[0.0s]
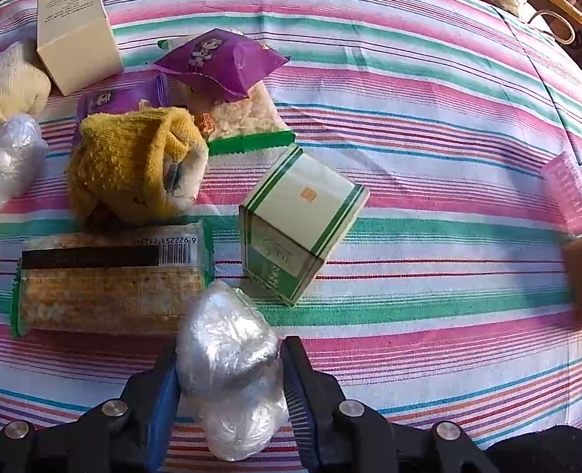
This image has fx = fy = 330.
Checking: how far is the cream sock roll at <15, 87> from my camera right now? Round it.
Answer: 6 in.
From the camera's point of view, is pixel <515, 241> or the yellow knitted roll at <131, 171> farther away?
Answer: Pixel <515, 241>.
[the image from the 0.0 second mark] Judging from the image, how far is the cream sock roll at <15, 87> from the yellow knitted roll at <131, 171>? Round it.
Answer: 5 in.
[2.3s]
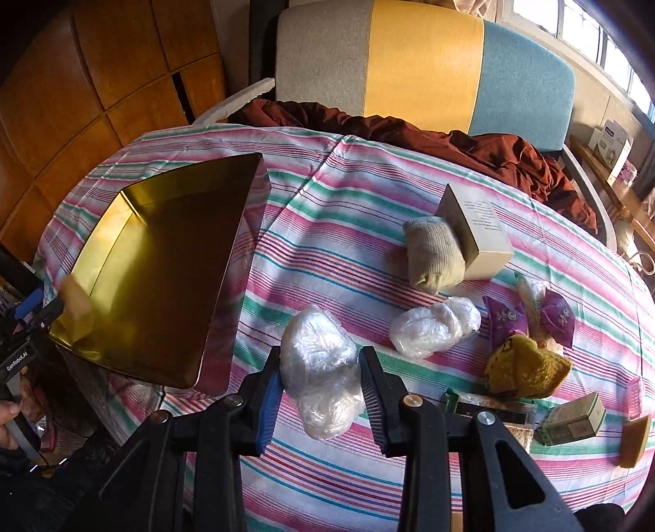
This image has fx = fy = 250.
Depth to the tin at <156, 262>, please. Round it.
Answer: 11 in.
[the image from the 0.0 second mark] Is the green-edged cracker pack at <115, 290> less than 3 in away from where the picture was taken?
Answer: No.
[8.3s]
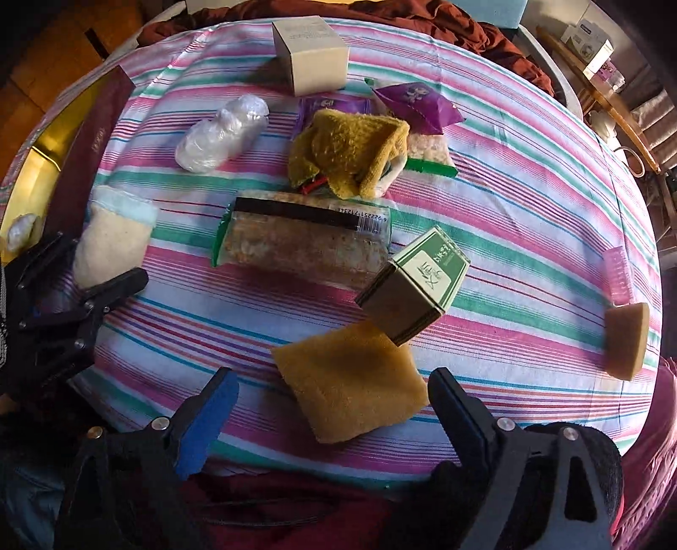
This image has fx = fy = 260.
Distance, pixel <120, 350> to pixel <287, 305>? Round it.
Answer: 5 in.
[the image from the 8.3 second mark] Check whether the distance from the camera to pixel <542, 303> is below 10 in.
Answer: Yes.
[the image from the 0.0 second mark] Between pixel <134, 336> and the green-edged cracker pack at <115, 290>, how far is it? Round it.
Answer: 1 in.
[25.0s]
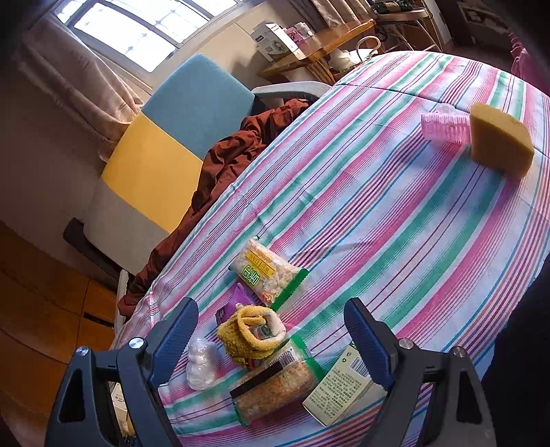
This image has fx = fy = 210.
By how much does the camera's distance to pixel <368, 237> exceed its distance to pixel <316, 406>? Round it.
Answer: 3 in.
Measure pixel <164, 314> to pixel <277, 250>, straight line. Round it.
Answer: 11 in.
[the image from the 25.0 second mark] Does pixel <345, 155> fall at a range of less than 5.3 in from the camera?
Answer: No.
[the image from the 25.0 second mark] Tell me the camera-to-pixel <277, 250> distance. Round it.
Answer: 10 in.
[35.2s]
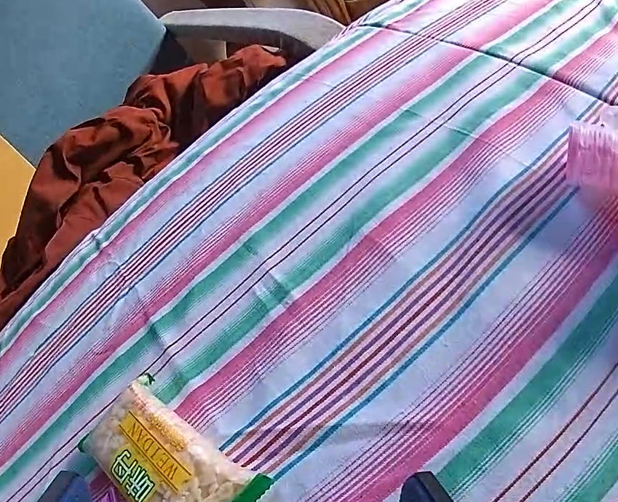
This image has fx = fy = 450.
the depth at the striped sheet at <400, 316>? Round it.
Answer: 8 in.
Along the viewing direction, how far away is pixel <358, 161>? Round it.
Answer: 11 in.
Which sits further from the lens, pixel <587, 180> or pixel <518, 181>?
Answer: Pixel <518, 181>.
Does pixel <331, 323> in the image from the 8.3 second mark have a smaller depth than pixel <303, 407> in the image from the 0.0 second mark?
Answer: No.
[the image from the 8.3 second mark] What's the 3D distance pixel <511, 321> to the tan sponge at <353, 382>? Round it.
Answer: 5 in.
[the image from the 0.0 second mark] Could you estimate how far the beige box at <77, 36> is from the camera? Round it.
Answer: 6 in.
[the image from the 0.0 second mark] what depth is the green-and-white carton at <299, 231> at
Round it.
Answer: 4 in.
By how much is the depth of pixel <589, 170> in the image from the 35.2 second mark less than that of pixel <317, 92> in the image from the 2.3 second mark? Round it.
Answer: 22 in.
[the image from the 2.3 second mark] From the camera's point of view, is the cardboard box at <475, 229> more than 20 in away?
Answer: No.
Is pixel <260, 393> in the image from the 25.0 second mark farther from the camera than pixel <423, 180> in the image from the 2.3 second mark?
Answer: No.
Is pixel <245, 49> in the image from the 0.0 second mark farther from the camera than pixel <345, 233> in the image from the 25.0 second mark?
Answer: No.
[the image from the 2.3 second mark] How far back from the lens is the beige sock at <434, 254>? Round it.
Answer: 8 in.
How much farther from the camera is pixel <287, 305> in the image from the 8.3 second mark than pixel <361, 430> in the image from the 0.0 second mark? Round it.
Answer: 3 in.
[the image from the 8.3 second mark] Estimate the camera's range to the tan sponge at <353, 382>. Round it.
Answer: 5 in.
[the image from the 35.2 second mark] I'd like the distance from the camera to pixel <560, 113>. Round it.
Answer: 10 in.
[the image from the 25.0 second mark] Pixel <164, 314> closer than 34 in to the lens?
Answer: Yes.
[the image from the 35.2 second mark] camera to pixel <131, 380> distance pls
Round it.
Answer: 10 in.
